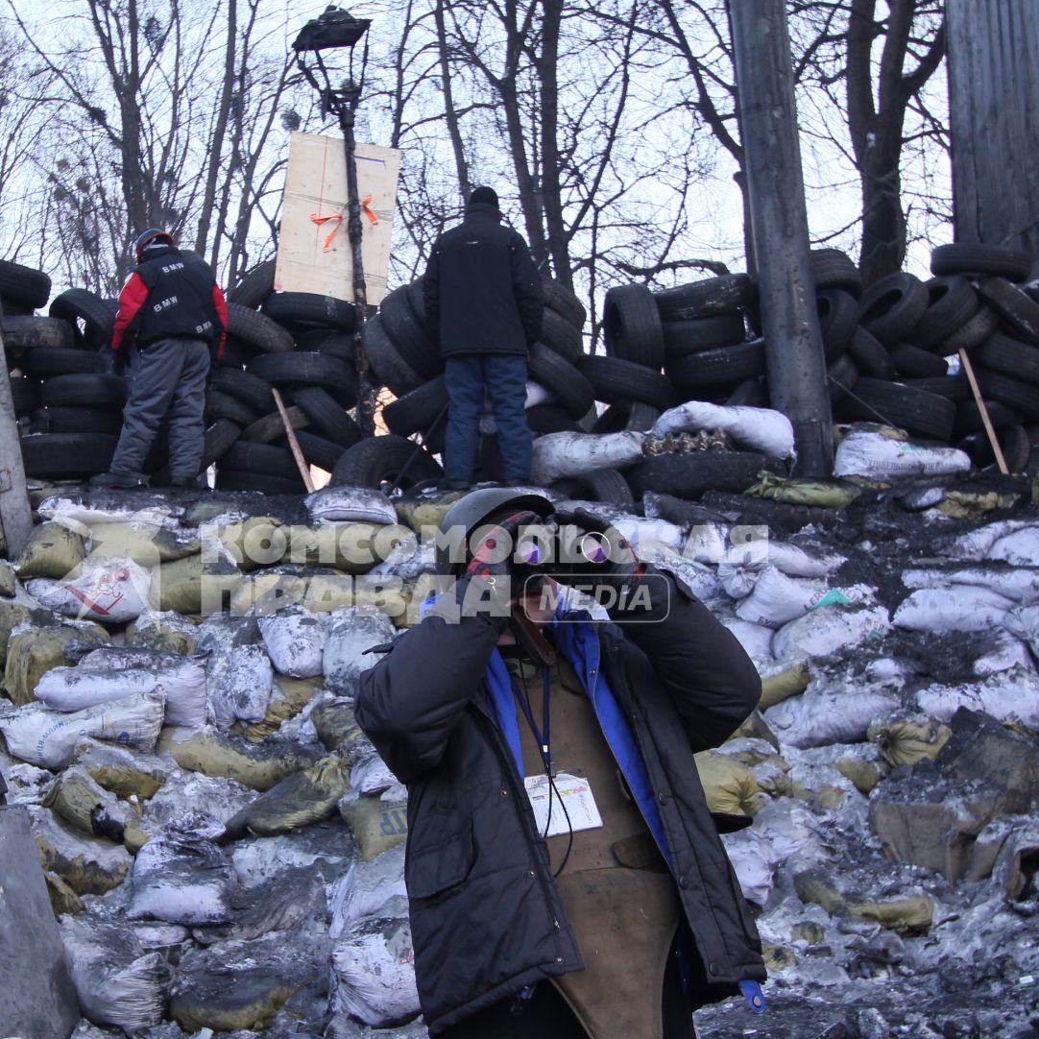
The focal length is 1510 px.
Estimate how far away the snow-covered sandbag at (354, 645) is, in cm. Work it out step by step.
Edges: (377, 607), (324, 685)
Actual span ~ 39.0 cm
Span in the image = sqrt((377 - 324)**2 + (685 - 607)**2) = 94 px
Depth = focal length * actual span / span in the image = 1510 * 39.0 / 94 = 626.5 cm
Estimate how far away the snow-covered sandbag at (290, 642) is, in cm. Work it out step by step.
Edges: (294, 606), (294, 677)
Actual span ~ 30.0 cm
Span in the image = 677 - 606 = 71 px
Depth = focal length * actual span / span in the image = 1510 * 30.0 / 71 = 638.0 cm
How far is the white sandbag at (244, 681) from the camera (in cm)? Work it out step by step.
Edges: (244, 644), (244, 721)
Actual span ~ 31.8 cm
Span in the image = 721 - 644 = 77 px
Depth = focal length * actual span / span in the image = 1510 * 31.8 / 77 = 623.6 cm
